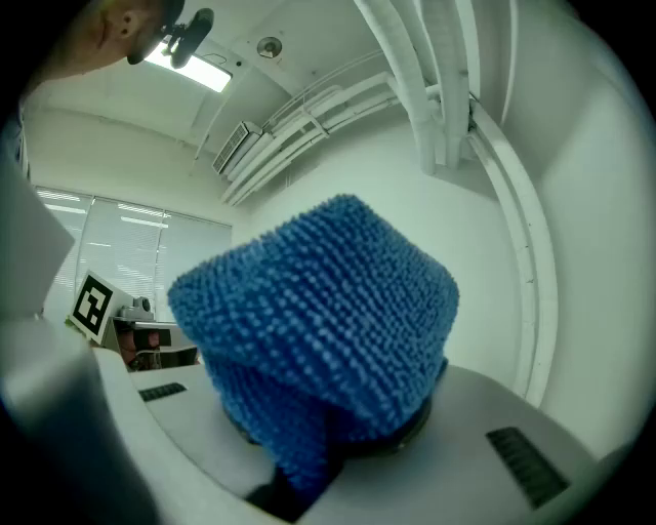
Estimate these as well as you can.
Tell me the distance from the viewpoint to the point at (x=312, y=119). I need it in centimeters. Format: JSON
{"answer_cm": 116.8}
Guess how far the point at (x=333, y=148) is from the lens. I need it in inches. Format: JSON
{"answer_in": 63.7}
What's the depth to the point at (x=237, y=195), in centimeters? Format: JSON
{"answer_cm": 208.8}
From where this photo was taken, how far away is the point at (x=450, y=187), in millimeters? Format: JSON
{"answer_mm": 920}
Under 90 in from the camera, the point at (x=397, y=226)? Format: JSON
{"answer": true}
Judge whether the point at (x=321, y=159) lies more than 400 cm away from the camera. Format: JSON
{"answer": false}
